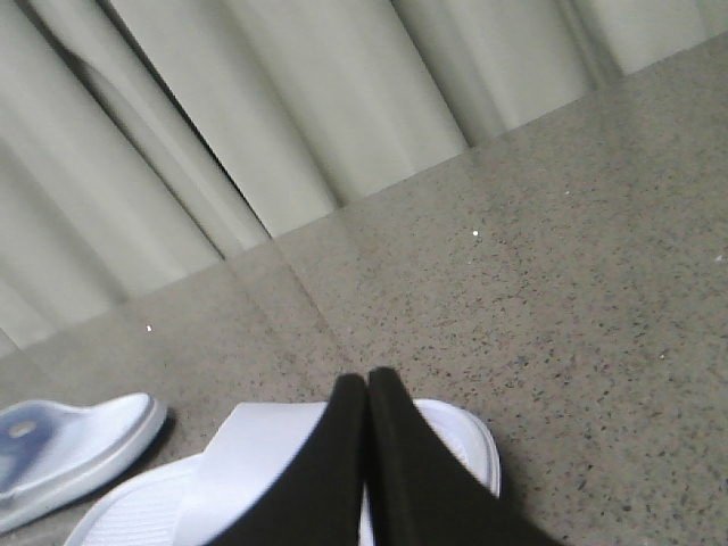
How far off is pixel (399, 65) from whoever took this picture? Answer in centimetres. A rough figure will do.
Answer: Around 59 centimetres
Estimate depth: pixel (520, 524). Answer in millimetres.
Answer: Around 63 millimetres
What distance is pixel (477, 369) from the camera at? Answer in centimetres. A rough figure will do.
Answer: Around 30 centimetres
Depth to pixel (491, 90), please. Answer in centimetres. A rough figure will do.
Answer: Around 59 centimetres
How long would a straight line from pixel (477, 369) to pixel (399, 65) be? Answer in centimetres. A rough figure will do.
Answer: Around 39 centimetres
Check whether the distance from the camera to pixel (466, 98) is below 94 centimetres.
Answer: Yep
